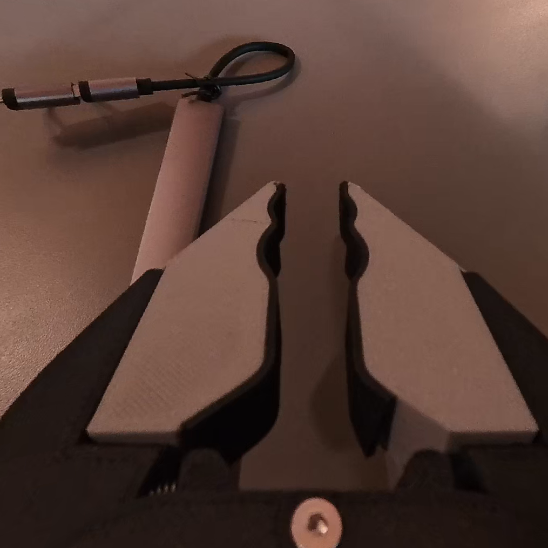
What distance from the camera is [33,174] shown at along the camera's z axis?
0.20 meters

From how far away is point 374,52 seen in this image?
0.21 meters

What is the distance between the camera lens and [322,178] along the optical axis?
191 mm

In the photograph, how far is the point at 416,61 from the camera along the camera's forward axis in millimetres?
208

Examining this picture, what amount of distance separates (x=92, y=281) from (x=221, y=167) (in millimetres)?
71

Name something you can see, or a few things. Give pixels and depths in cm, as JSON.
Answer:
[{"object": "grey hub", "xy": [184, 180], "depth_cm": 18.3}, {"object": "grey table", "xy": [469, 158], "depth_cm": 19.1}, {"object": "grey connector", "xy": [60, 94], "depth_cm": 18.2}]

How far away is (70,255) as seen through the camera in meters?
0.18

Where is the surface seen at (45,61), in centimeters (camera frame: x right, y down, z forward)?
(-11.0, -10.5, 21.3)

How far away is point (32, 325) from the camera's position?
7.01 inches

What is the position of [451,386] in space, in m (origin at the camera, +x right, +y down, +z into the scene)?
(0.029, 0.018, 0.070)

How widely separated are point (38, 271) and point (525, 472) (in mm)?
180

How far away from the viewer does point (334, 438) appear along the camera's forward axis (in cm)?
16.3

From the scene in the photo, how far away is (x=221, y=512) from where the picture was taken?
5.5cm
